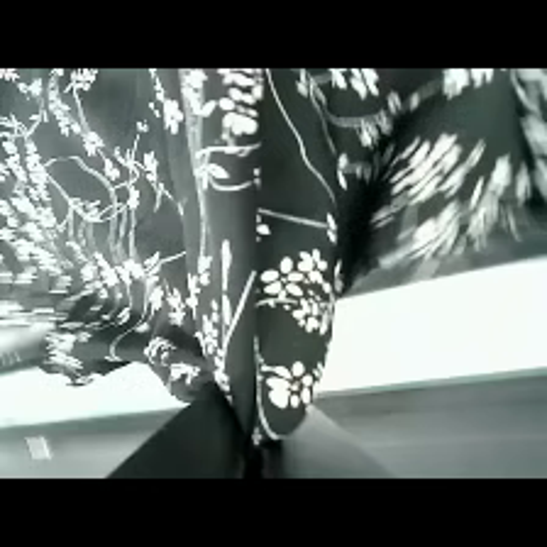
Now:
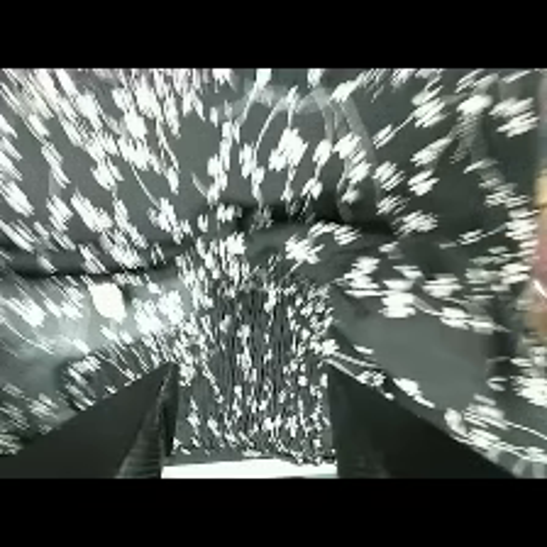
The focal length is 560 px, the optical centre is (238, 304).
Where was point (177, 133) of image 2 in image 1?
out of view
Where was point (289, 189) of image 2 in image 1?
out of view
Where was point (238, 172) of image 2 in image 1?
out of view
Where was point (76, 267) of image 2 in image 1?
out of view
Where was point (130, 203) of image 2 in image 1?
out of view
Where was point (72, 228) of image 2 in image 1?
out of view
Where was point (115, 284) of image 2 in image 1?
out of view
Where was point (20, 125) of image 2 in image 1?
out of view
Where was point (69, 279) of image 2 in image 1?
out of view
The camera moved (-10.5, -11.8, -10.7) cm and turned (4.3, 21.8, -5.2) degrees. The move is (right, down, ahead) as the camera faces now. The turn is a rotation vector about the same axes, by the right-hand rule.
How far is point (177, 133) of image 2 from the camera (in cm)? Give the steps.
In image 1: out of view, so can't triangulate
Depth ≈ 27.0 cm
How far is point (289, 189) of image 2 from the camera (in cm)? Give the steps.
In image 1: out of view, so can't triangulate
Depth ≈ 26.9 cm
